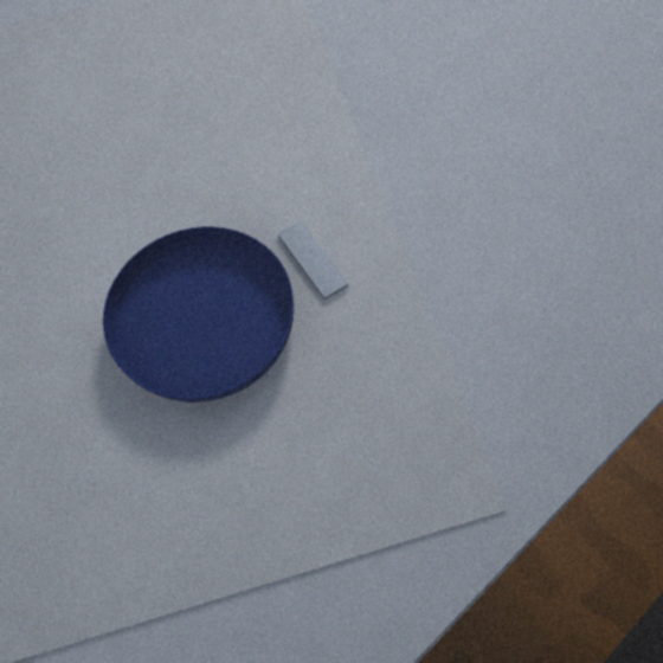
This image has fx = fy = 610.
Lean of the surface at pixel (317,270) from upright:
90 deg
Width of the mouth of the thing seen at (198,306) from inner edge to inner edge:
12 cm
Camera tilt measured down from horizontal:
66 deg
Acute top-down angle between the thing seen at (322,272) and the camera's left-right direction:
57 deg
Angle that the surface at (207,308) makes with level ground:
0 deg
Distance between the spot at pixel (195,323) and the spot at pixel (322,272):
9 cm
